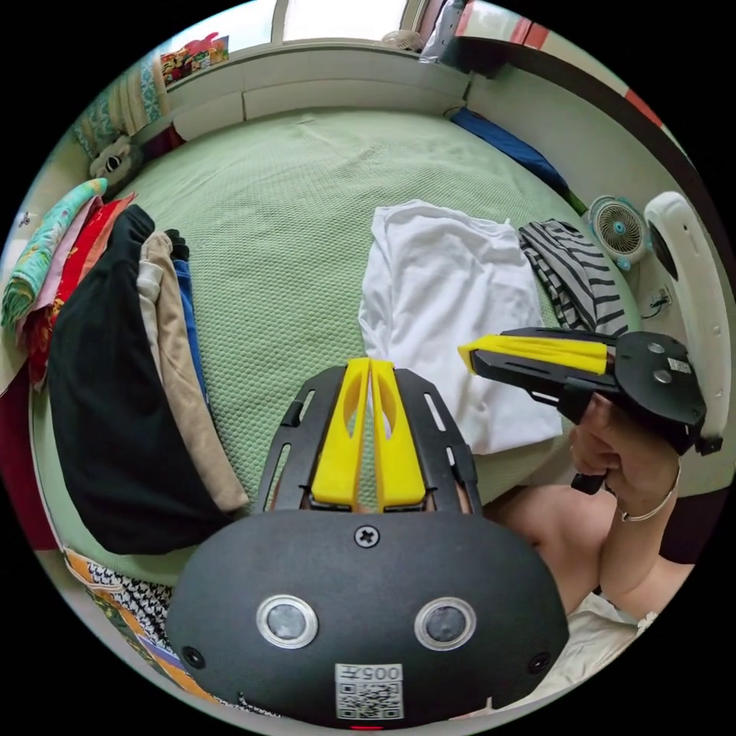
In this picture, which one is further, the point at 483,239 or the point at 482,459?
the point at 483,239

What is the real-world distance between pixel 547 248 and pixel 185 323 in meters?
0.616

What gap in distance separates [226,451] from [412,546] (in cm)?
26.9

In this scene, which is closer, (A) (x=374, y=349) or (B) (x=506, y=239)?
(A) (x=374, y=349)

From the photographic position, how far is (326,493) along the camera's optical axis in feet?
0.204

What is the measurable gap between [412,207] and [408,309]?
0.184 m

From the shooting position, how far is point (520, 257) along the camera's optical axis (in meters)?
0.308

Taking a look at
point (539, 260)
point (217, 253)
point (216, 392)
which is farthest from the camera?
point (539, 260)

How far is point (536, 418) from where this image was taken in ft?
0.844

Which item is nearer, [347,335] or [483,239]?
[347,335]

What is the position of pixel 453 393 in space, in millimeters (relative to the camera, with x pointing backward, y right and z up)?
(-262, 106, -26)

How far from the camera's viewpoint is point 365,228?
0.323 m

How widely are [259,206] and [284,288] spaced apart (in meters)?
0.224

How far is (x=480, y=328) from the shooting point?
11.19 inches

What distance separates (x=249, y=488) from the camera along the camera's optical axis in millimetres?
219

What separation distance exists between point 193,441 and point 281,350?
0.491ft

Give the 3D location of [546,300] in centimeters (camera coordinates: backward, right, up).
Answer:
(-31.2, 33.2, 13.6)

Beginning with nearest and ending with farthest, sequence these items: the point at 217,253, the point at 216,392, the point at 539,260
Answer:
the point at 216,392 < the point at 217,253 < the point at 539,260

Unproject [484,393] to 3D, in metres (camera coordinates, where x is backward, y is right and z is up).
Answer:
(-0.262, 0.151, -0.027)

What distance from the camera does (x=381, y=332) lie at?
274mm

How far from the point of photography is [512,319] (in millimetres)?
291

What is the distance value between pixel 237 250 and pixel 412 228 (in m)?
0.282

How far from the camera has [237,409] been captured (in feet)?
0.762
